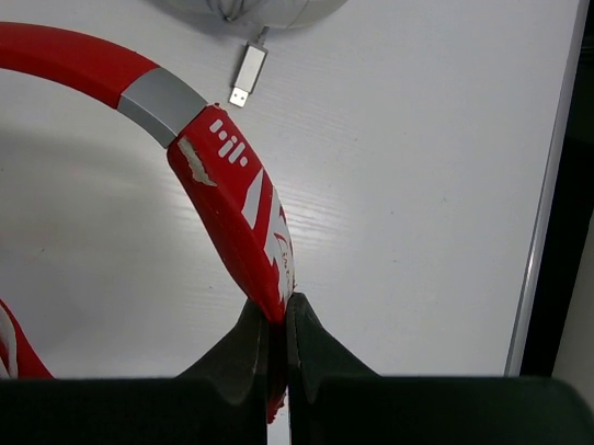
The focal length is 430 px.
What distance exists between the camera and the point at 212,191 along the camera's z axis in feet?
0.32

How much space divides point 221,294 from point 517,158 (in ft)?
1.05

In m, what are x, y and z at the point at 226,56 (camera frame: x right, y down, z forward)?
(-0.055, -0.128, 0.334)

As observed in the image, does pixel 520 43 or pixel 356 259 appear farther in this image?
pixel 520 43

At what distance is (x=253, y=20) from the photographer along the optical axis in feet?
0.97

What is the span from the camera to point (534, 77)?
17.21 inches

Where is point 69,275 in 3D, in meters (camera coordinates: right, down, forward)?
(-0.163, 0.038, 0.302)

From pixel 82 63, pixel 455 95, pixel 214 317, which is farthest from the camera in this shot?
pixel 455 95

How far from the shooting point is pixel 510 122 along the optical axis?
0.43m

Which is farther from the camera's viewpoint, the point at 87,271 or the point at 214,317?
the point at 214,317

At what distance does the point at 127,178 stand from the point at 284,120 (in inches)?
5.12

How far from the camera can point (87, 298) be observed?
0.31m

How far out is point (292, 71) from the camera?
1.156 feet

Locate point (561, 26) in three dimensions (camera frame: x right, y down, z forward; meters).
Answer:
(0.269, -0.199, 0.447)

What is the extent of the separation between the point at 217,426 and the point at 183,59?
0.33m

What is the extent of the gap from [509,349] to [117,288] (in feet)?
1.26

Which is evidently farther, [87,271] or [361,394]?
[87,271]

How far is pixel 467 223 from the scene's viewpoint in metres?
0.42

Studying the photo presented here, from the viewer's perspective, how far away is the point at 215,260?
337mm

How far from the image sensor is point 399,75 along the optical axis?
38.5cm

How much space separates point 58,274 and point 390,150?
0.934 feet

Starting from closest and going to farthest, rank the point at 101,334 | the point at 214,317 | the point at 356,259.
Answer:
the point at 101,334 < the point at 214,317 < the point at 356,259

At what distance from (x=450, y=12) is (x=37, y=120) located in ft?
1.18
